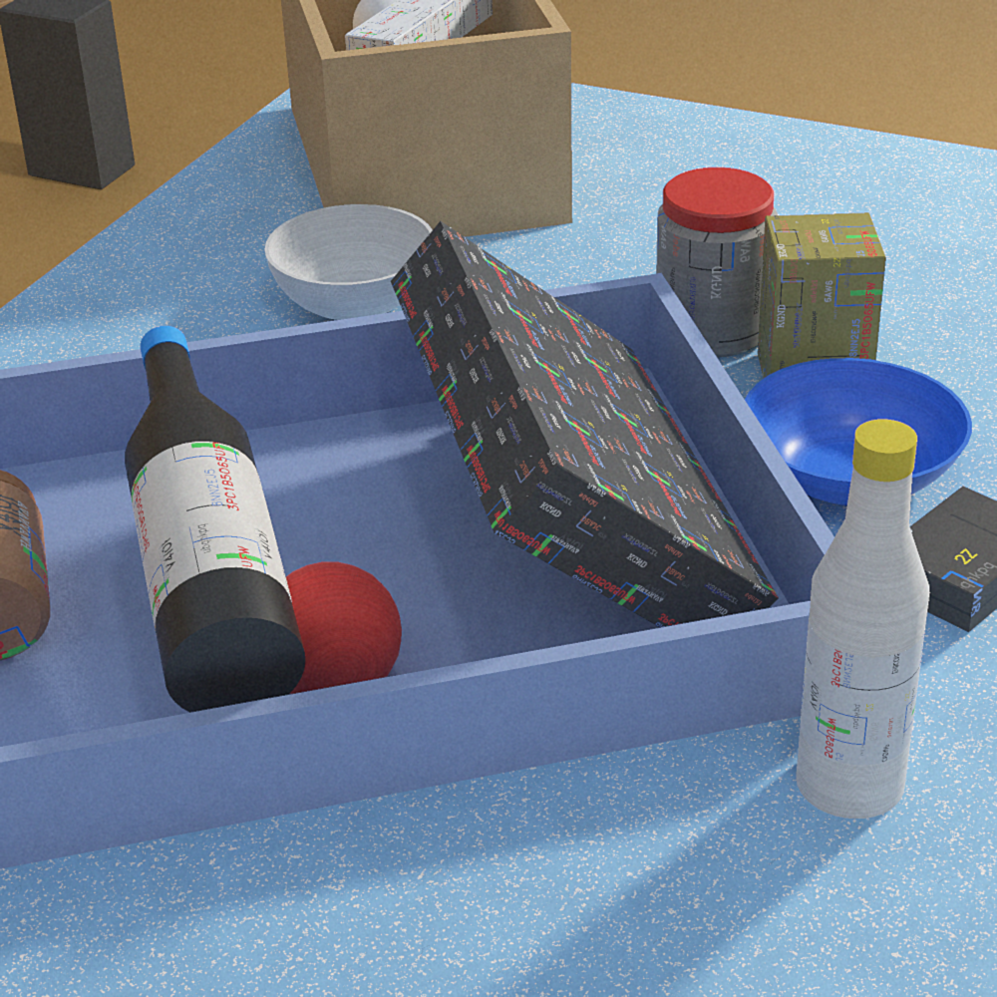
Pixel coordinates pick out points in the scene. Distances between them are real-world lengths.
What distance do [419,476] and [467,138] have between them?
0.367 metres

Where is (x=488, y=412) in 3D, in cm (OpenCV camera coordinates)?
(-0.6, -5.0, 113.4)

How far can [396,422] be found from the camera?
1.391 metres

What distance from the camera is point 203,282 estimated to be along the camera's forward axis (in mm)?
1574

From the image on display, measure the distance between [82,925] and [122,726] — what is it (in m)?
0.105

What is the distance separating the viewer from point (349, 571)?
1.116 m

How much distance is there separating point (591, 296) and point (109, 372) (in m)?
0.345

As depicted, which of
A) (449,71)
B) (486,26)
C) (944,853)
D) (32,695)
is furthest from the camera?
(486,26)

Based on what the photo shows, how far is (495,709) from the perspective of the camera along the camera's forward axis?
42.07 inches

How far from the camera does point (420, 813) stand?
3.521 feet

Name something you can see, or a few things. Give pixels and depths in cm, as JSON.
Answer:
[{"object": "jar", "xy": [716, 251], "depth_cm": 139.8}, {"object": "bottle", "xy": [207, 543], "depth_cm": 105.8}]

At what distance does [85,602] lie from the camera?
4.037 feet

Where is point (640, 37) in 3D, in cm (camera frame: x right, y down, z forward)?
(30.0, -97.2, 409.0)

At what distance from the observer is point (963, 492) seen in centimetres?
125.5

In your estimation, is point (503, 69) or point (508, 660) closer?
point (508, 660)

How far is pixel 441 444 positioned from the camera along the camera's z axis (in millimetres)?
1366

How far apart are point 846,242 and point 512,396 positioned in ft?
1.153

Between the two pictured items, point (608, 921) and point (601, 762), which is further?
point (601, 762)
